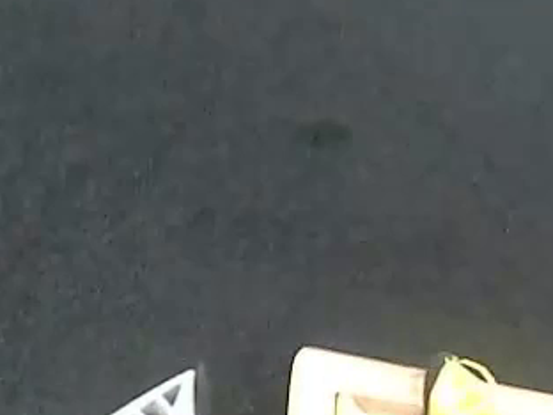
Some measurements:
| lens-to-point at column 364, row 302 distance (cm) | 21.9 |
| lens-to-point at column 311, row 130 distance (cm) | 24.2 |
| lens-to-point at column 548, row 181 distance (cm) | 25.6 |
